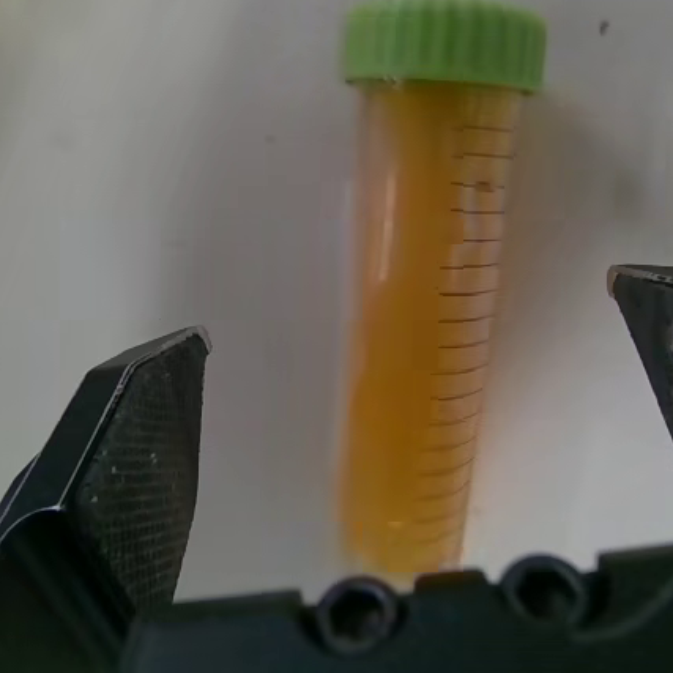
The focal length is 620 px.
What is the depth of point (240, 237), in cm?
13.5
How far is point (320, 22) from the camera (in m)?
0.125
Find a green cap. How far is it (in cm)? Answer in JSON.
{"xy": [399, 38], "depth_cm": 9.7}
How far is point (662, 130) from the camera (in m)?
0.112
